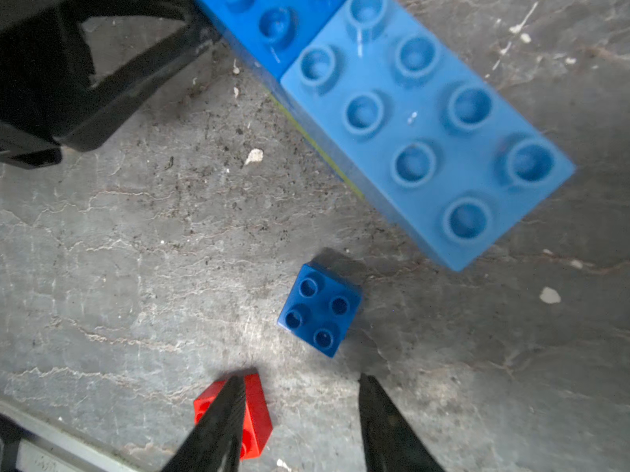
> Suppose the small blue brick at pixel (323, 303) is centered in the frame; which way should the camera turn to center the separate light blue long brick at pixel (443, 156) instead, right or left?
Right
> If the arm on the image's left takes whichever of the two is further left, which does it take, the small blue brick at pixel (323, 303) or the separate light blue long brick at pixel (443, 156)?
The small blue brick
